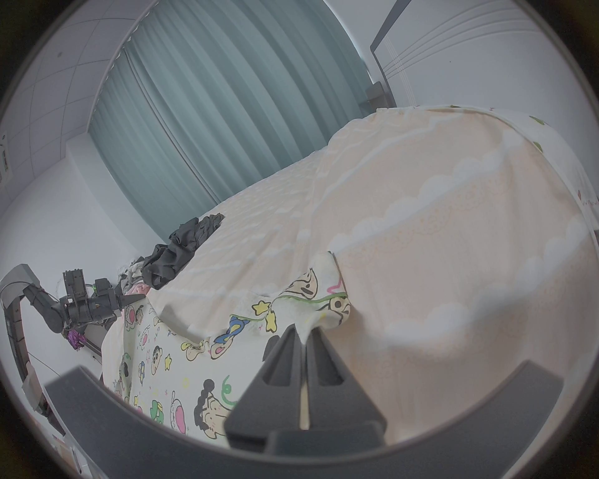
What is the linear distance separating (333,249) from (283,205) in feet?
0.995

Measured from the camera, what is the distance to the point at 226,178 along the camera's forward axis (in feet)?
4.646

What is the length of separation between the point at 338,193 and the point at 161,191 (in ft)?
7.686

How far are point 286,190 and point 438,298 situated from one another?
1.854 ft

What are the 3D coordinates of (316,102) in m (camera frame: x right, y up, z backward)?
(0.131, 1.027, -0.976)

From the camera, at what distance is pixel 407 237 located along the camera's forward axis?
0.308 ft

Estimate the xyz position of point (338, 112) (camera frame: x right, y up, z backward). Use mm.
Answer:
(299, 981, -1028)

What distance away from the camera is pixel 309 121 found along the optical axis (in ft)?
3.439

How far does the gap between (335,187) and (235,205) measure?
0.825m

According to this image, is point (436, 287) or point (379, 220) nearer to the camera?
point (436, 287)

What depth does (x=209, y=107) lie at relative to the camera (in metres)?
1.002

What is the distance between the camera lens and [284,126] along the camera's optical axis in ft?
3.535

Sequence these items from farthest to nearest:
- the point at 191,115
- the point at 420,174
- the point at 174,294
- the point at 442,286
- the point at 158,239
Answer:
1. the point at 158,239
2. the point at 191,115
3. the point at 174,294
4. the point at 420,174
5. the point at 442,286

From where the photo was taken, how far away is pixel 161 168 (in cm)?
139.4

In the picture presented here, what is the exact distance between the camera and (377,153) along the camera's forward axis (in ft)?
0.457

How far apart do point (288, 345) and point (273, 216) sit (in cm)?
35.4

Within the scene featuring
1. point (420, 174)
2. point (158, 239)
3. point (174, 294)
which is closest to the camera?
point (420, 174)

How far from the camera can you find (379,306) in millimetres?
92

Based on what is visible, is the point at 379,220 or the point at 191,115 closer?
the point at 379,220

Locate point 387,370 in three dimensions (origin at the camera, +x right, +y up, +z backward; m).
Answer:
(0.052, -0.077, -0.071)

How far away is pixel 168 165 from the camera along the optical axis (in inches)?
53.92

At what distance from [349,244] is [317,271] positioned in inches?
1.29

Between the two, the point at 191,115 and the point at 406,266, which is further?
the point at 191,115
